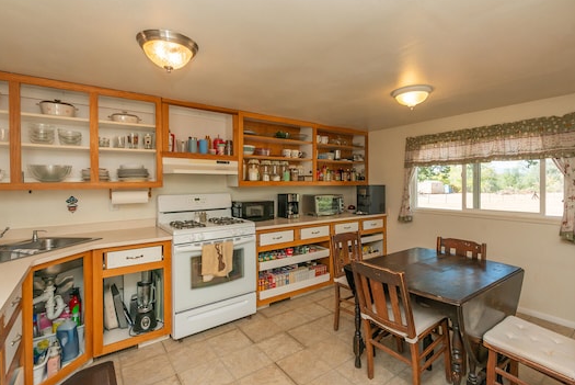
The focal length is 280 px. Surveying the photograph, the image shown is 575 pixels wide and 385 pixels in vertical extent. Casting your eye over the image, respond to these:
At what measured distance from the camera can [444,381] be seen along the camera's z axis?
2.08 m

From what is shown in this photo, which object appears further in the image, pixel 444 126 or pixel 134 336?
pixel 444 126

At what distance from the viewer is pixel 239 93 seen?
2725 millimetres

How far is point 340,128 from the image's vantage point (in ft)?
14.0

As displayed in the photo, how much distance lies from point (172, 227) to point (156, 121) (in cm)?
107

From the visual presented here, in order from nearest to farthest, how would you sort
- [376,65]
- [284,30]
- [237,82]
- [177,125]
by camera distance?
[284,30] < [376,65] < [237,82] < [177,125]

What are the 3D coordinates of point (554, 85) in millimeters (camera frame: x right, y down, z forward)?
(2364, -953, 2416)

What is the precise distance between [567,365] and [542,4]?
179 cm

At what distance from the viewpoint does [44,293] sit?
2155 mm

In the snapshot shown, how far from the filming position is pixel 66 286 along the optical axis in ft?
8.00

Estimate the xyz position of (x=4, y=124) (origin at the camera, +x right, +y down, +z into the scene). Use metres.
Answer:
(-2.36, -0.57, 2.40)

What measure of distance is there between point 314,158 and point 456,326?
2694 millimetres

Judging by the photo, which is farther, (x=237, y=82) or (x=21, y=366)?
(x=237, y=82)

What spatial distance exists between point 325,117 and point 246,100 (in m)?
1.21

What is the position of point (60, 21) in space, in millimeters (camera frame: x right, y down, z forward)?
(-1205, -913, 1501)

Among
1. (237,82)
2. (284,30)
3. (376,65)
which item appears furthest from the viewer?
(237,82)

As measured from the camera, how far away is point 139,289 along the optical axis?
282 centimetres

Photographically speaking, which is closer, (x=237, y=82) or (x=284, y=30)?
(x=284, y=30)

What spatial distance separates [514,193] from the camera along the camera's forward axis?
3.14 meters

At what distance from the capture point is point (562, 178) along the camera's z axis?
2.80m

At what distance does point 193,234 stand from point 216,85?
136 centimetres

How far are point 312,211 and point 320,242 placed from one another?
0.49 metres

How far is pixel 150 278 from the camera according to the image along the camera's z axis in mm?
2931
